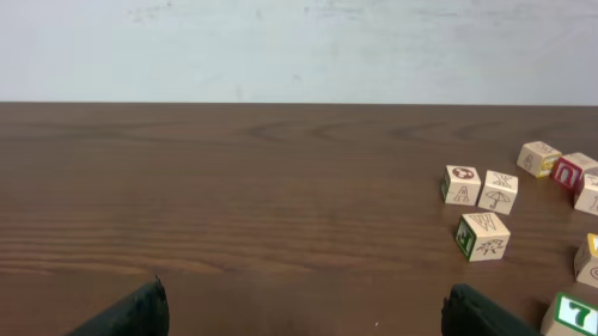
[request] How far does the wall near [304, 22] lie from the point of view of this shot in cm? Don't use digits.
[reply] Fifty-four centimetres.
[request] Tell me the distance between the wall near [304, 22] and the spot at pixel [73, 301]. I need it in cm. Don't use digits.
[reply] Forty-three centimetres.
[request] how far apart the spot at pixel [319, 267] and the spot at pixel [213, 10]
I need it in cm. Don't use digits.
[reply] Thirty-nine centimetres.
